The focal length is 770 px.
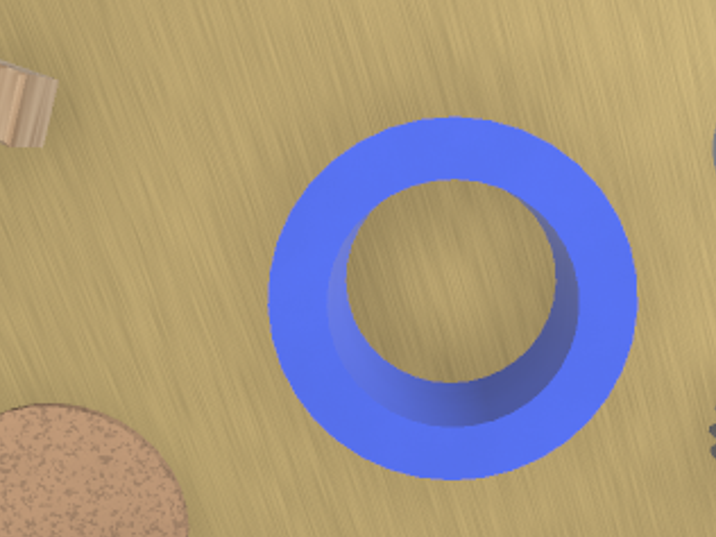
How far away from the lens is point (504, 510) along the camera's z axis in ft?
0.94

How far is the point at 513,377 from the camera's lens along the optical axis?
0.861ft

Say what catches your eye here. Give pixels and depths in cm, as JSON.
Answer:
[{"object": "coaster", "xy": [64, 513], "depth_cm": 30.1}]

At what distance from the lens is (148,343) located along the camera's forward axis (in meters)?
0.29

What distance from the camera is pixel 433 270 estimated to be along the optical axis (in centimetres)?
27.7

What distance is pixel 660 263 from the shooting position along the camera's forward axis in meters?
0.27
